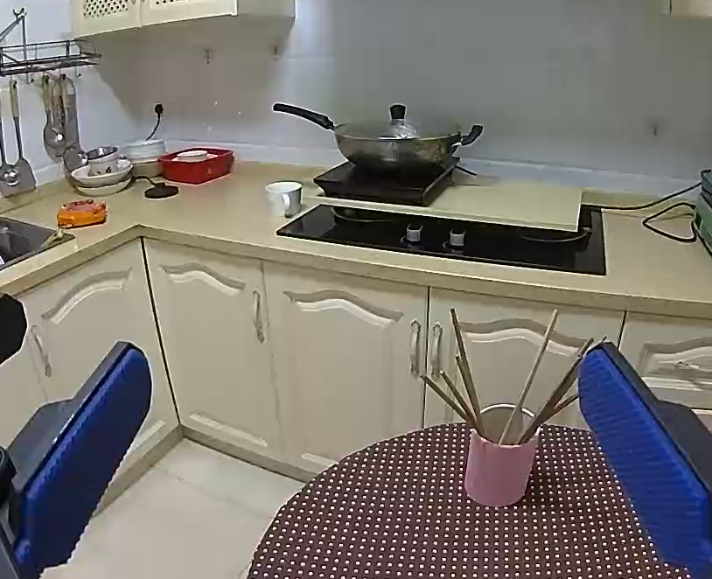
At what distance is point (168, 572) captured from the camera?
1.220 meters

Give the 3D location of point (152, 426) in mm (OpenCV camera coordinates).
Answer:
(-620, 440, 1555)

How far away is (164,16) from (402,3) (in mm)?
712

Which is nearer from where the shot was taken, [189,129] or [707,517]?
[707,517]

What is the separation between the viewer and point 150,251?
1389mm

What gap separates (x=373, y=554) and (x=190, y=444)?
1.267 m

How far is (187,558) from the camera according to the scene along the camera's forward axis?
127.2 cm

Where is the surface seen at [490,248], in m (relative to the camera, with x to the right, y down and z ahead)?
(0.289, -0.084, 1.140)

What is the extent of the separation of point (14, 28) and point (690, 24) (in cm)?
202.4

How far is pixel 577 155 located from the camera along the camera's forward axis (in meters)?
1.373

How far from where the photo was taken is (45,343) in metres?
1.129

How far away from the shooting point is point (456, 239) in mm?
1131

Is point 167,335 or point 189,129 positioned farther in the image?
point 189,129

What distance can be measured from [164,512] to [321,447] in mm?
510

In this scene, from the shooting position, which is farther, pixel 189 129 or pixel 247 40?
pixel 189 129

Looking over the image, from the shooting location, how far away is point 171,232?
52.08 inches

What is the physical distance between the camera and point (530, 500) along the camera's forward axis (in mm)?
619

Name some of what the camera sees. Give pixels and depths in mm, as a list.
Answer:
- pink cup (499, 464): 585 mm
- cream cabinets (348, 379): 1282 mm
